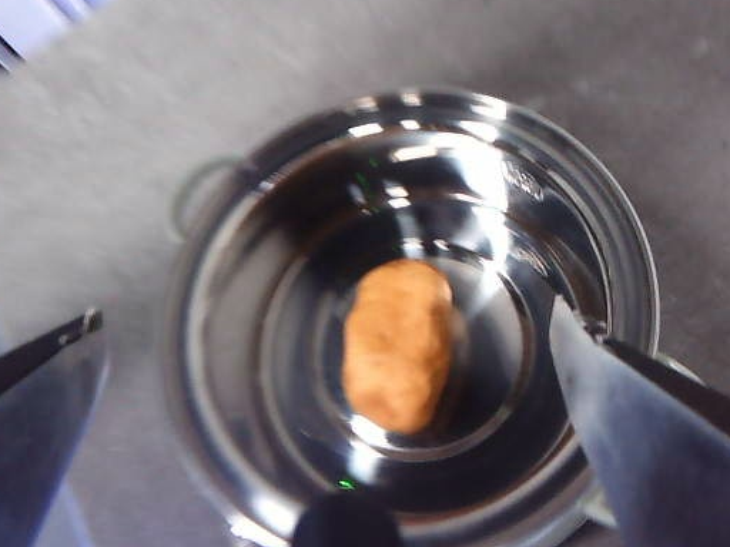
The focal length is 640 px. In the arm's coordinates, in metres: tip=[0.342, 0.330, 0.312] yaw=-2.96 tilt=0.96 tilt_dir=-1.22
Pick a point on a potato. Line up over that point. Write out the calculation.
Potato: pixel (398, 345)
Spot straight below the gripper: (445, 519)
Error right in the image ≈ -0.010 m
Error up in the image ≈ 0.066 m
Image right, in the arm's axes = (cos(yaw), sin(yaw)) = (cos(-2.96), sin(-2.96)) = (-0.984, -0.181)
Image up, in the arm's axes = (-sin(yaw), cos(yaw)) = (0.181, -0.984)
Move = error right * image right + error up * image up = -0.010 * (-0.984, -0.181) + 0.066 * (0.181, -0.984) = (0.022, -0.063) m
Target = tip + move = (0.342, 0.330) + (0.022, -0.063) = (0.364, 0.267) m
Length of the move = sqrt(0.022^2 + (-0.063)^2) = 0.067 m
Already lined up (within 0.02 m)? 0.067 >= 0.02, so no
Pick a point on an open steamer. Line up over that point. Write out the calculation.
Open steamer: pixel (281, 221)
Spot straight below the gripper: (445, 519)
Error right in the image ≈ -0.078 m
Error up in the image ≈ 0.151 m
Image right, in the arm's axes = (cos(yaw), sin(yaw)) = (cos(-2.96), sin(-2.96)) = (-0.984, -0.181)
Image up, in the arm's axes = (-sin(yaw), cos(yaw)) = (0.181, -0.984)
Move = error right * image right + error up * image up = -0.078 * (-0.984, -0.181) + 0.151 * (0.181, -0.984) = (0.104, -0.134) m
Target = tip + move = (0.342, 0.330) + (0.104, -0.134) = (0.446, 0.196) m
Length of the move = sqrt(0.104^2 + (-0.134)^2) = 0.170 m
Already lined up (within 0.02 m)? 0.170 >= 0.02, so no
